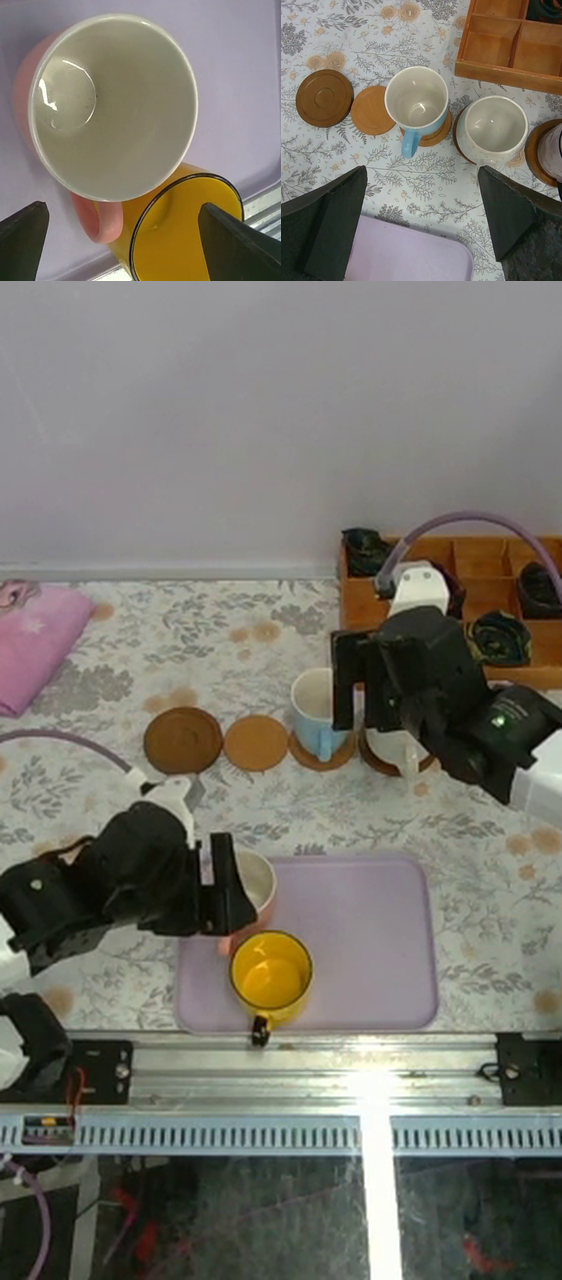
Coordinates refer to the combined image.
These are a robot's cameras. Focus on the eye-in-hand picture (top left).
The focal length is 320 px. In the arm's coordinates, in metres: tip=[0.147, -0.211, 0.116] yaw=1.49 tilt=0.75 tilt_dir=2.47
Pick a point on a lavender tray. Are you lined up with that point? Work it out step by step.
Lavender tray: pixel (252, 49)
Going straight down, the gripper lands at: (109, 199)
Error right in the image ≈ 0.185 m
Error up in the image ≈ 0.086 m
Image right, in the arm's axes = (cos(yaw), sin(yaw)) = (cos(1.49), sin(1.49)) = (0.081, 0.997)
Image up, in the arm's axes = (-sin(yaw), cos(yaw)) = (-0.997, 0.081)
Move = error right × image right + error up × image up = 0.185 × (0.081, 0.997) + 0.086 × (-0.997, 0.081) = (-0.071, 0.191) m
Target = tip + move = (0.147, -0.211) + (-0.071, 0.191) = (0.076, -0.020) m
Distance to move = √((-0.071)² + 0.191²) = 0.204 m
Lined up (within 0.02 m)? 0.204 ≥ 0.02, so no
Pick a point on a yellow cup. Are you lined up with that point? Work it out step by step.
Yellow cup: pixel (182, 231)
Going straight down, the gripper lands at: (109, 199)
Error right in the image ≈ 0.087 m
Error up in the image ≈ -0.061 m
Image right, in the arm's axes = (cos(yaw), sin(yaw)) = (cos(1.49), sin(1.49)) = (0.081, 0.997)
Image up, in the arm's axes = (-sin(yaw), cos(yaw)) = (-0.997, 0.081)
Move = error right × image right + error up × image up = 0.087 × (0.081, 0.997) + (-0.061) × (-0.997, 0.081) = (0.068, 0.082) m
Target = tip + move = (0.147, -0.211) + (0.068, 0.082) = (0.215, -0.129) m
Distance to move = √(0.068² + 0.082²) = 0.107 m
Lined up (within 0.02 m)? 0.107 ≥ 0.02, so no
